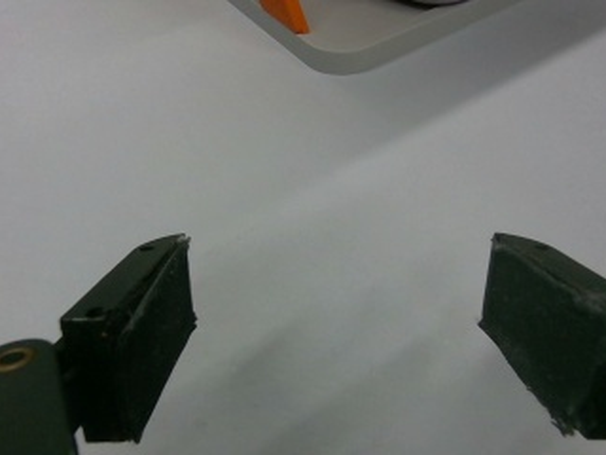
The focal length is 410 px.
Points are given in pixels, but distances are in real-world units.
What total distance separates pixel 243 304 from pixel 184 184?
2.39 inches

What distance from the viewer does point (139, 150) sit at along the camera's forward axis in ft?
0.59

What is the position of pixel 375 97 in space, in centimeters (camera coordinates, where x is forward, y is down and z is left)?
(19.1, -6.1, -3.4)

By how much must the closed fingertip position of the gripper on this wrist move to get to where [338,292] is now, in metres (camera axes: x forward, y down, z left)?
(0.019, 0.015, 0.000)

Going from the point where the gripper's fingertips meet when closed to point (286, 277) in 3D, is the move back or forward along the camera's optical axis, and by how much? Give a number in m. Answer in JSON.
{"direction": "forward", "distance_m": 0.024}

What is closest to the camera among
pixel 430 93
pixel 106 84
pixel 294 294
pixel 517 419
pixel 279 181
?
pixel 517 419

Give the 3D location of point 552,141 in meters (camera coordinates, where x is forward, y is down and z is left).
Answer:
(0.166, -0.035, -0.102)

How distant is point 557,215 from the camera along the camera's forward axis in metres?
0.14

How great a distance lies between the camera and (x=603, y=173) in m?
0.15

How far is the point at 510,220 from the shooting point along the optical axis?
144mm

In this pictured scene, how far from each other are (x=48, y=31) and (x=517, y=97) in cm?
27.2

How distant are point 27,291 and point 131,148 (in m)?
0.07

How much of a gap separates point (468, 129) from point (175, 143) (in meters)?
0.13

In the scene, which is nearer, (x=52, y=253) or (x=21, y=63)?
(x=52, y=253)

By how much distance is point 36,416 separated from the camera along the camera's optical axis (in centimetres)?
5.0

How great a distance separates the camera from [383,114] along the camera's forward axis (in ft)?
0.60

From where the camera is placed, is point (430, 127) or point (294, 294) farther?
point (430, 127)

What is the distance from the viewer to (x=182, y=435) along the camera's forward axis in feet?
0.36

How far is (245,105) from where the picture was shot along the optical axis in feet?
0.64

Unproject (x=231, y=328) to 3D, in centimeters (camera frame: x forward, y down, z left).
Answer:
(12.7, 3.1, 2.2)

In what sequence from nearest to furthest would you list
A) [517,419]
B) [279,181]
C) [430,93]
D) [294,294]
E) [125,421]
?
[125,421] → [517,419] → [294,294] → [279,181] → [430,93]

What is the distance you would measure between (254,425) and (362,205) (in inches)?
3.25

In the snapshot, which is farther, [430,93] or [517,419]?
[430,93]

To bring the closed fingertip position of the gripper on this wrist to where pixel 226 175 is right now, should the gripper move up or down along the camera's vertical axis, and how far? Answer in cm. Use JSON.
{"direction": "up", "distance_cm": 2.8}

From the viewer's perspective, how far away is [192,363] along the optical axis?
0.12 metres

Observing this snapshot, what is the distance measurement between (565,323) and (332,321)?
68 millimetres

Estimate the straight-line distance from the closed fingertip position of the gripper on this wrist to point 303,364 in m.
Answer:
0.04
